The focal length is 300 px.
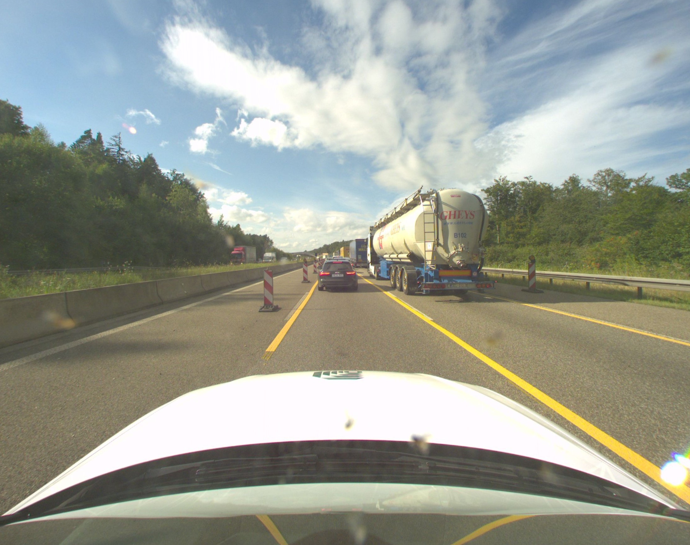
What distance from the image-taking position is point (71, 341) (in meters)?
5.58

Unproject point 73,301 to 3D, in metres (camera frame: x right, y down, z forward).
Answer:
(-6.44, 0.67, 6.95)

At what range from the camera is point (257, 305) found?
975 cm

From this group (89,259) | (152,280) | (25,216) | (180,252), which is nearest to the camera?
(152,280)

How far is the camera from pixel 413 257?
11496 millimetres

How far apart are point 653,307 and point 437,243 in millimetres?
5869

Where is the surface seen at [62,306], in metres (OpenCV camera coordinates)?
(-6.44, 0.75, 6.68)

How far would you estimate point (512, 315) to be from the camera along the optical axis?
786cm

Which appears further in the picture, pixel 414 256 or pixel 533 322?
pixel 414 256

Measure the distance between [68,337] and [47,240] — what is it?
31330 mm

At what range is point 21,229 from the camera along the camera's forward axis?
25.4 m

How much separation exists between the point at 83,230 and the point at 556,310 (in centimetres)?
4386

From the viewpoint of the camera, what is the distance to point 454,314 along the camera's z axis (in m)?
7.88

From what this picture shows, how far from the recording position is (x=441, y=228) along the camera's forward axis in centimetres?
980

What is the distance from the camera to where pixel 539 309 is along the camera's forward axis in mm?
8491

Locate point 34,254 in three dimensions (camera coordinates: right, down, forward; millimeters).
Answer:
(-29032, -1688, 26995)

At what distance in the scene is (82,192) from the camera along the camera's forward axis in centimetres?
3016

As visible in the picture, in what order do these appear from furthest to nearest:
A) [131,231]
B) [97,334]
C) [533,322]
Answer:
[131,231] → [533,322] → [97,334]

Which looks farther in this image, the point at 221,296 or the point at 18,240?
the point at 18,240

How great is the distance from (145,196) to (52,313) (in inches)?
1869

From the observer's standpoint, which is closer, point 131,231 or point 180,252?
point 131,231

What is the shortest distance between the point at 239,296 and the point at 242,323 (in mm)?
5654

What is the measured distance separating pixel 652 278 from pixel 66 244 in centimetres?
4456
